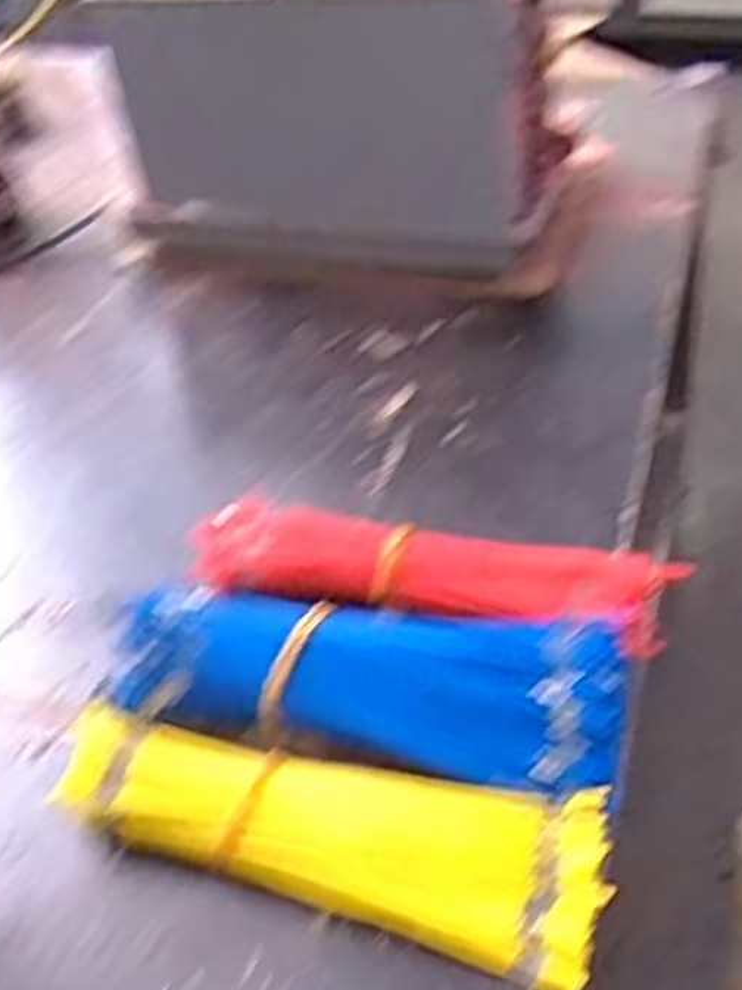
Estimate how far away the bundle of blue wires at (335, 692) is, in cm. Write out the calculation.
Edges: (118, 672), (628, 713)
Physical size ≈ 24.2 cm
Size in pixels = √((628 − 118)² + (713 − 672)²) = 512 px
Focal length ≈ 1100 px
Depth = focal length × physical size ÷ size in pixels = 1100 × 24.2 ÷ 512 = 52.0 cm
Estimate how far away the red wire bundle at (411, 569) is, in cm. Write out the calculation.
Edges: (192, 531), (651, 610)
Physical size ≈ 24.7 cm
Size in pixels = √((651 − 192)² + (610 − 531)²) = 466 px
Depth = focal length × physical size ÷ size in pixels = 1100 × 24.7 ÷ 466 = 58.3 cm
